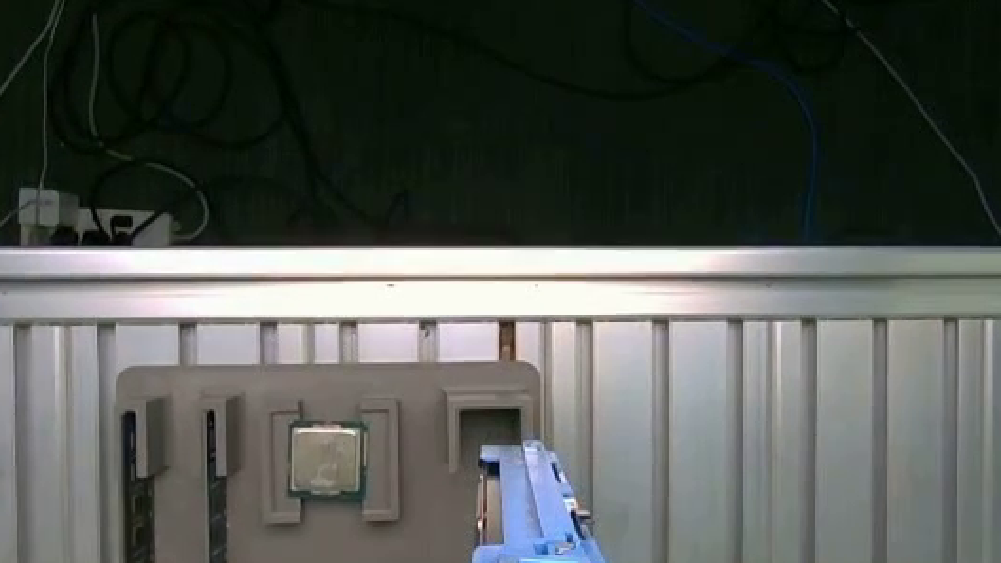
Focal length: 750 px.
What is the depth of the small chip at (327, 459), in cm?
35.4
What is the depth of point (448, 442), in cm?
35.5
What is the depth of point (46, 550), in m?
0.37
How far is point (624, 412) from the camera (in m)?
0.39
